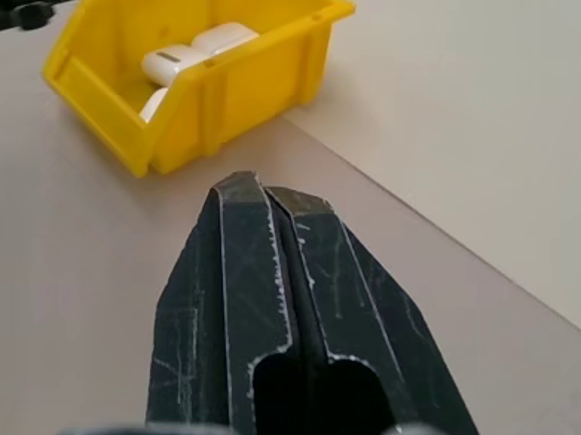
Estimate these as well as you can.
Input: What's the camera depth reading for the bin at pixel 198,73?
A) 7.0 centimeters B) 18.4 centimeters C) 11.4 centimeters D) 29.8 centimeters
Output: D)
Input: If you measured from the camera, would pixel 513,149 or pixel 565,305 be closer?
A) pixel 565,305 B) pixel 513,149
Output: A)
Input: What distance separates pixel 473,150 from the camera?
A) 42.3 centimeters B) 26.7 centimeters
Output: A)
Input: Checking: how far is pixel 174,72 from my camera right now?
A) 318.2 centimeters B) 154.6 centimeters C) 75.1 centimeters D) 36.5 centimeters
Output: D)
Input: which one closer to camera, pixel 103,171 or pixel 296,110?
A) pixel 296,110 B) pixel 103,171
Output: B)
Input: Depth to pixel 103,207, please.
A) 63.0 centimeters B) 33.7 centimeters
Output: B)
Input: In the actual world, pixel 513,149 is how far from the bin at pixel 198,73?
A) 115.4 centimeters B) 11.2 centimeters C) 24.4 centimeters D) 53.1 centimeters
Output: C)
